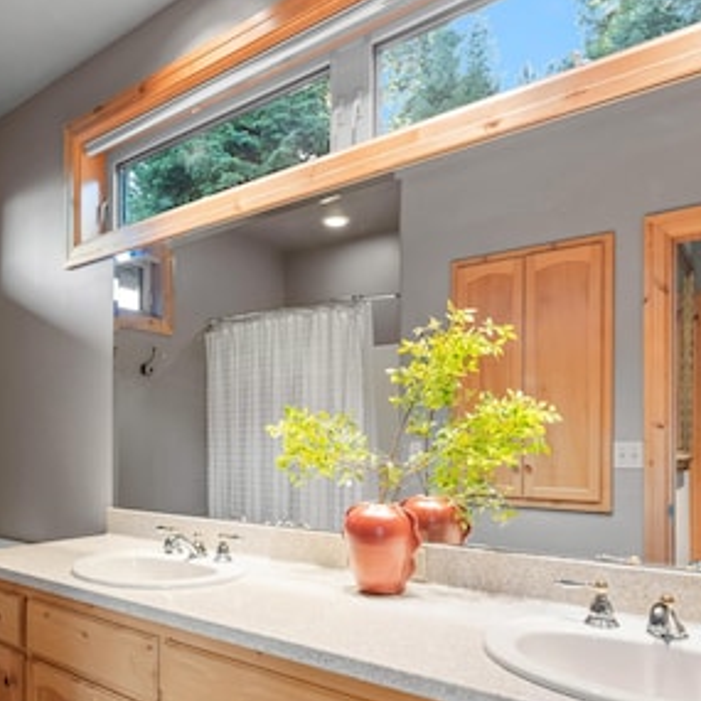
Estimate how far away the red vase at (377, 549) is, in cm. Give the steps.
Opposite edges: (381, 502), (381, 596)
Real size: about 20.3 cm
Size in pixels = 596 - 502 = 94 px
Focal length: about 660 px
Depth = focal length * real size / size in pixels = 660 * 20.3 / 94 = 142.5 cm
